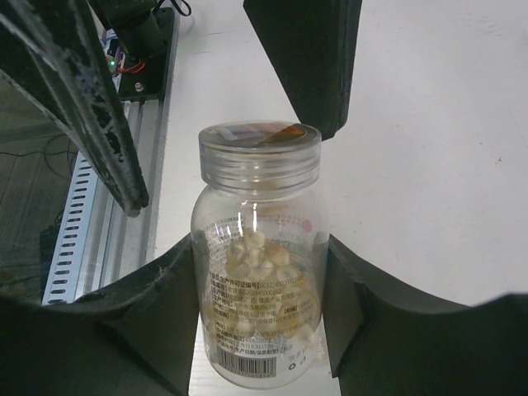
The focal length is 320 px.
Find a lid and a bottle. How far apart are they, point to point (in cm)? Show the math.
Lid: at (246, 157), depth: about 8.9 cm
Bottle: at (259, 227), depth: about 9.8 cm
Gap in the image plane: about 2.0 cm
Depth gap = 9.8 - 8.9 = 0.9 cm
Total distance = sqrt(gap in the image plane^2 + depth gap^2) = sqrt(2.0^2 + 0.9^2) = 2.2 cm
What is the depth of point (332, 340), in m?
0.12
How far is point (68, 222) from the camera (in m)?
0.40
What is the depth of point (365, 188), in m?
0.38
